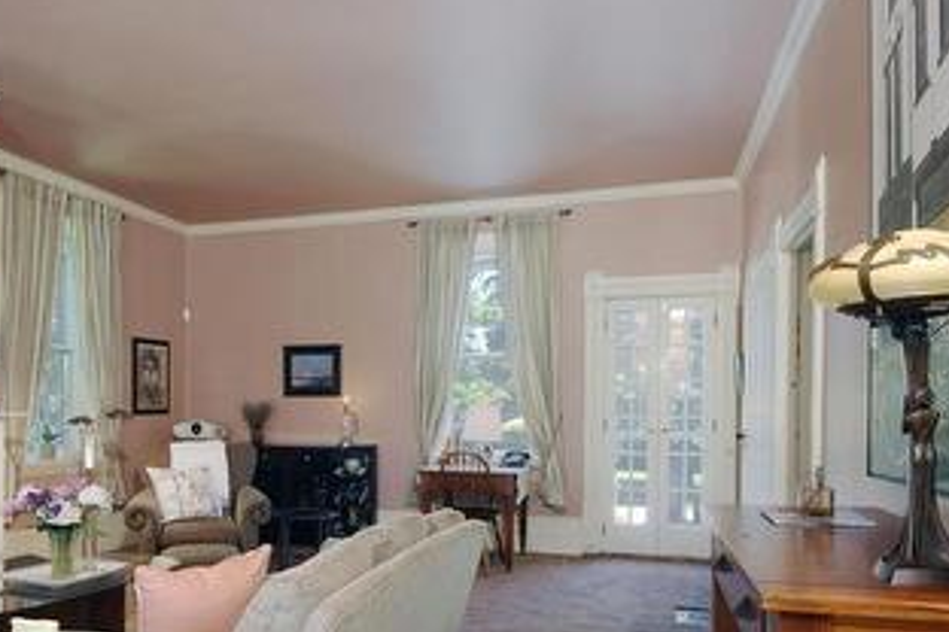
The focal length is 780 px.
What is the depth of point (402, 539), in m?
2.824
